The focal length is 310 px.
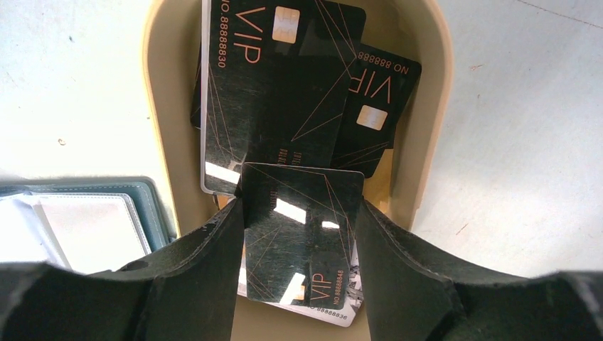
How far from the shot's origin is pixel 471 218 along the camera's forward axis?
0.169 m

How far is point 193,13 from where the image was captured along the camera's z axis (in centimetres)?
10.9

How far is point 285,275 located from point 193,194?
6.3cm

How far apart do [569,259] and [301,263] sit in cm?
15.9

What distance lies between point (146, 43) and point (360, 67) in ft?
0.247

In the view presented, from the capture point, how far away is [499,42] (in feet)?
0.422

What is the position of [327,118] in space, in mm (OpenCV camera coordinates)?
(9, -21, 122)

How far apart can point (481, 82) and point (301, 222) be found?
0.340ft

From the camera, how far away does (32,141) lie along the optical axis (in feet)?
0.547

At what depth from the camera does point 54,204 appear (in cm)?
17.6

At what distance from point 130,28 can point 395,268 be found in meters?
0.147

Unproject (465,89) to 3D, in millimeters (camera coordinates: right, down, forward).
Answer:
(73, -37, 138)

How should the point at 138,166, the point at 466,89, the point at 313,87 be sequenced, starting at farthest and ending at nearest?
the point at 138,166 > the point at 466,89 > the point at 313,87

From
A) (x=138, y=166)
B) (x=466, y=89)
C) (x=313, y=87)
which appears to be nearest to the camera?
(x=313, y=87)

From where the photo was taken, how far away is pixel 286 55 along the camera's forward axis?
0.370 feet

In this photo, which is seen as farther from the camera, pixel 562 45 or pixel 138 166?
pixel 138 166

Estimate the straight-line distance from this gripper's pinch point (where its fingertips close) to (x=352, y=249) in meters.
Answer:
0.033

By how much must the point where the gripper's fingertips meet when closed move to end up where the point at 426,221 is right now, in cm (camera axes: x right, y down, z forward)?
(7.1, 1.2, 2.3)

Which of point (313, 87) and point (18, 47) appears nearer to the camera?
point (313, 87)

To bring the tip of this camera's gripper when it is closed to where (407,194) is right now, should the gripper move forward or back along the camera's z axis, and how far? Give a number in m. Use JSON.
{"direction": "back", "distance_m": 0.024}

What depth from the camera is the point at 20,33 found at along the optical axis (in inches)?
5.54

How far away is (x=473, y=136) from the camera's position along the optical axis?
148 mm

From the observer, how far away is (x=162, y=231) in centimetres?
18.4

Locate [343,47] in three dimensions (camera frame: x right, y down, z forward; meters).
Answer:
(0.014, -0.045, 0.111)

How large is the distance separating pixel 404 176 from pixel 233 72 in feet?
0.264

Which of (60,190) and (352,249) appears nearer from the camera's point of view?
(352,249)

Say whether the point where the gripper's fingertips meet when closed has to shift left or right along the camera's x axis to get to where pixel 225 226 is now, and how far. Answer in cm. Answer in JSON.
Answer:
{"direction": "left", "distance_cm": 2.7}
